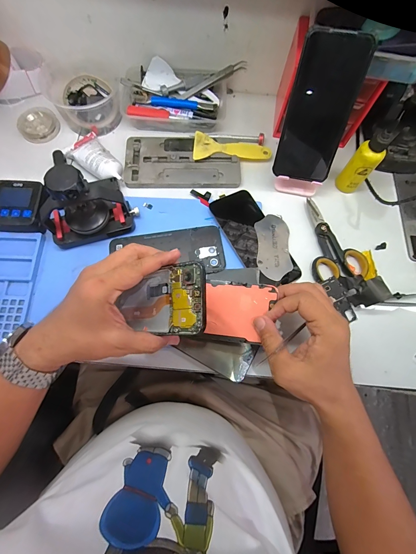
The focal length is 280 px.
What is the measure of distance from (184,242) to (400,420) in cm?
117.3

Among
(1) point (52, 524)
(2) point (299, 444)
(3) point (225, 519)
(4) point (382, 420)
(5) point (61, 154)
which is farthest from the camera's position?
(4) point (382, 420)

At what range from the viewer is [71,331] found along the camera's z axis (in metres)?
0.257

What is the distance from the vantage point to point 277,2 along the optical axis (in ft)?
1.233

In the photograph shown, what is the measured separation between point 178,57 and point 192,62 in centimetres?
2.4

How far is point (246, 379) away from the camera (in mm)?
557

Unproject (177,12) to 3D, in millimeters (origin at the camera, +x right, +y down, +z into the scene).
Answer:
(-44, -385, 401)

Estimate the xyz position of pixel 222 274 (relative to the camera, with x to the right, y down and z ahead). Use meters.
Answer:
(0.020, -0.003, 0.382)

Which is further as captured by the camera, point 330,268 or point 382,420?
point 382,420

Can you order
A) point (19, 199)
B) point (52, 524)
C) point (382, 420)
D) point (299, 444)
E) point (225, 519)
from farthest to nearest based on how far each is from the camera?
point (382, 420), point (299, 444), point (19, 199), point (225, 519), point (52, 524)

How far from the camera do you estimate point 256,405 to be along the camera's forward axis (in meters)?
0.509

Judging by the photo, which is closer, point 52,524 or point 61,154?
point 52,524

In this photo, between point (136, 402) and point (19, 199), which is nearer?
point (19, 199)

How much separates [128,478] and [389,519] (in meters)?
0.259

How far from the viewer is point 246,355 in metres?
0.349

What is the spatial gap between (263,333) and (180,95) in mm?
409

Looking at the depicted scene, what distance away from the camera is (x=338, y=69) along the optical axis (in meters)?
0.320

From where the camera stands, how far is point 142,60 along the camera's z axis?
459mm

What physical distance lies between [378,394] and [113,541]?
1.156 meters

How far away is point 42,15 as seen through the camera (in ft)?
1.353

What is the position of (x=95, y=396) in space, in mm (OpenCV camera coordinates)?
(-201, 214, 496)

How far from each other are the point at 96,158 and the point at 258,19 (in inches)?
12.10

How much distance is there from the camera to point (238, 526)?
10.63 inches
